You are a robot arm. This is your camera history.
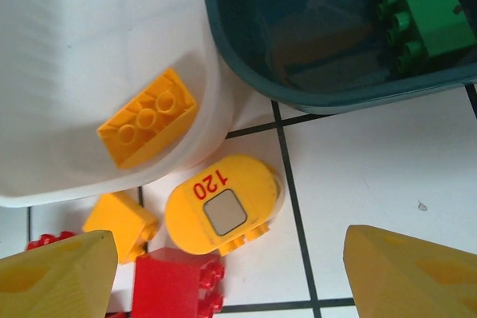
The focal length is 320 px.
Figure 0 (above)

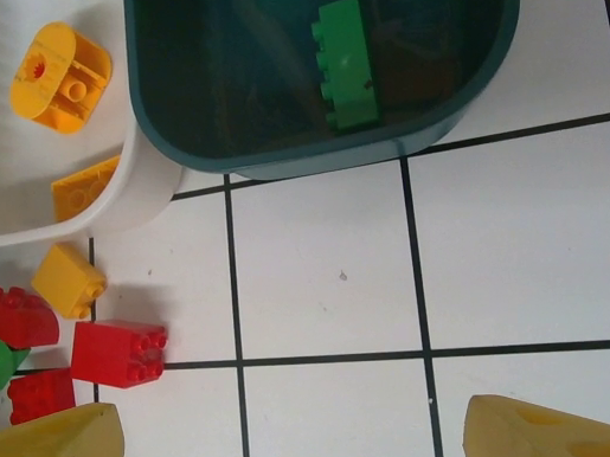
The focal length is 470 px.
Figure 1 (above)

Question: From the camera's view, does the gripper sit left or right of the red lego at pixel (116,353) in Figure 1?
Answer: Right.

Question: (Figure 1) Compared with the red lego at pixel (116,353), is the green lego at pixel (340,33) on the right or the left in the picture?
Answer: Right.

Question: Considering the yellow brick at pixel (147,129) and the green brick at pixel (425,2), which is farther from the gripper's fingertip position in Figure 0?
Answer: The green brick.

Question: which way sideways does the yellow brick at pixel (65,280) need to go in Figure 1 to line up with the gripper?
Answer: Right.

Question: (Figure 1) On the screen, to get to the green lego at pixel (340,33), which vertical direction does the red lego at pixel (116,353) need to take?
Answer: Up.

